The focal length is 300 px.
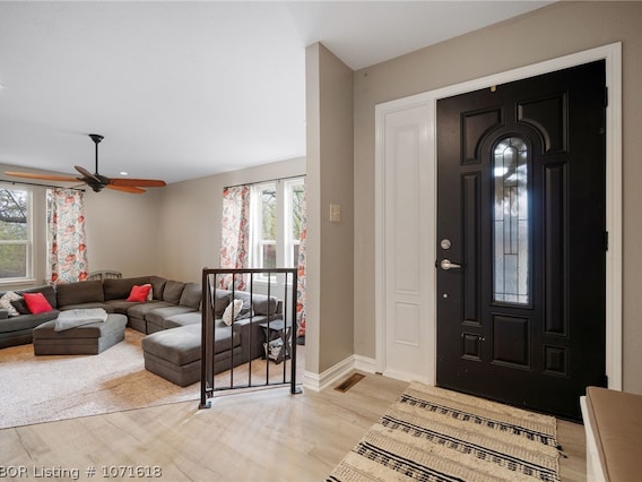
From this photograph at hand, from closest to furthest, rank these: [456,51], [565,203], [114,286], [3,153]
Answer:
1. [565,203]
2. [456,51]
3. [3,153]
4. [114,286]

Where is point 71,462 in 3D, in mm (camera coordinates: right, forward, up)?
(-1282, 1540, -1137)

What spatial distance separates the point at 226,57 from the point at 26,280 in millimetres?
5793

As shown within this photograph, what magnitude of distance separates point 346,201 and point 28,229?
6111mm

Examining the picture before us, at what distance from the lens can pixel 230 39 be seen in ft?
6.86

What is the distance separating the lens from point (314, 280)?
2.21m

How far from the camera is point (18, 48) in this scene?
6.90 ft

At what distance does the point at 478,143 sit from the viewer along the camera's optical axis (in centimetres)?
205

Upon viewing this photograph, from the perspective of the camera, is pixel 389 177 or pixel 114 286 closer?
pixel 389 177

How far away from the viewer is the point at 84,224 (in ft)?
19.5

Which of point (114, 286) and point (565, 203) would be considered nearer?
point (565, 203)

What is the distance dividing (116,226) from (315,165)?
20.2 feet

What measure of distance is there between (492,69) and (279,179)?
367 centimetres

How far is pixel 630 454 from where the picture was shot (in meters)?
0.90

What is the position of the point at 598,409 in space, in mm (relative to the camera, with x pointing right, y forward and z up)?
(1061, 1134, -641)

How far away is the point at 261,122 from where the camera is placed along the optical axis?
356 cm

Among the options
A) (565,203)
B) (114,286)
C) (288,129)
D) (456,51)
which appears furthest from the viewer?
(114,286)

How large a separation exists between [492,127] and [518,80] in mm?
307

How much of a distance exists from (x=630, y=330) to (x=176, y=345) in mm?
3753

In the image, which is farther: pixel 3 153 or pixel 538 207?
pixel 3 153

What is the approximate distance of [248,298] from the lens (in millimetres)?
4482

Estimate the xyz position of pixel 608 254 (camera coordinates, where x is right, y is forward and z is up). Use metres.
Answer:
(1.62, 1.66, -0.07)

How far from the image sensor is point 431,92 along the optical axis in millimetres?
2224
